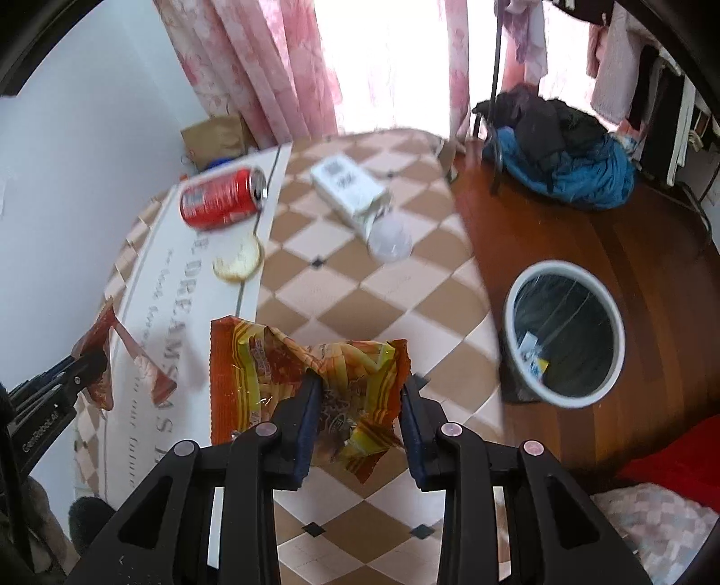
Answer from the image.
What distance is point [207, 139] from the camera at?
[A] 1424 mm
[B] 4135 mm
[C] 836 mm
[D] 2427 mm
[C] 836 mm
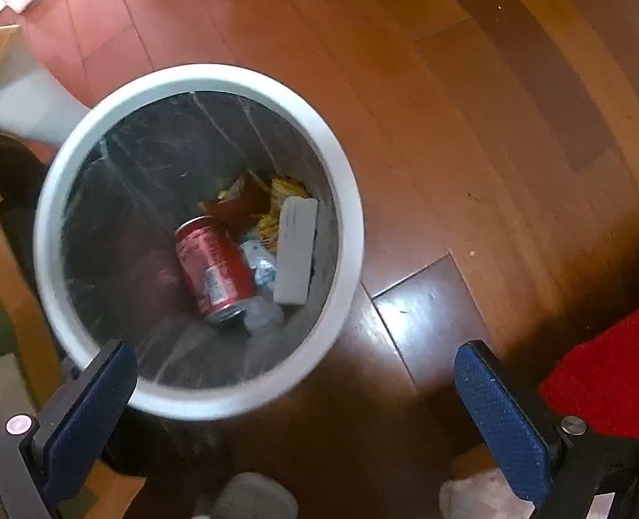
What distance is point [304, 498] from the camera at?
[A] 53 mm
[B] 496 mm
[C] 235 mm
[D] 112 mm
[B] 496 mm
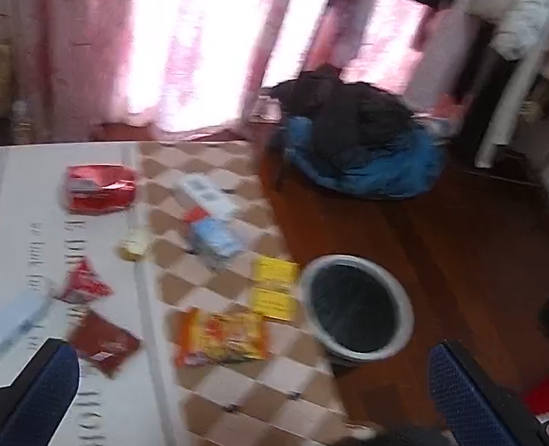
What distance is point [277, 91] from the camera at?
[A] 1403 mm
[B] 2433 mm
[A] 1403 mm
